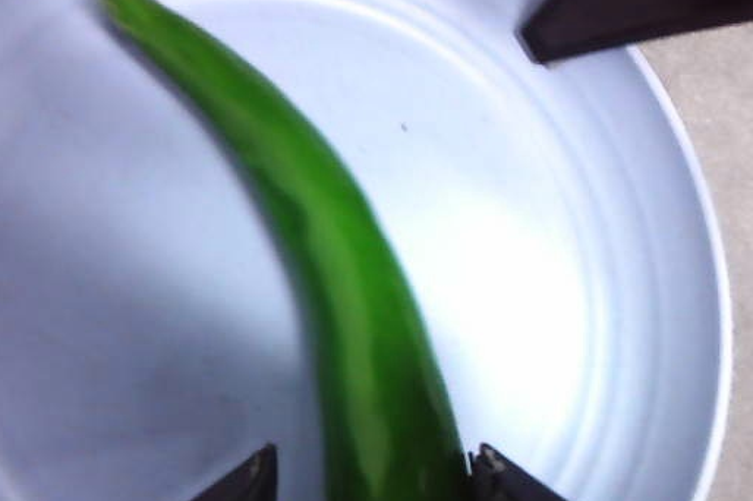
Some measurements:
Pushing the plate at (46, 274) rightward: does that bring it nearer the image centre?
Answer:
yes
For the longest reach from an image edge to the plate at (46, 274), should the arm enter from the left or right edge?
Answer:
right
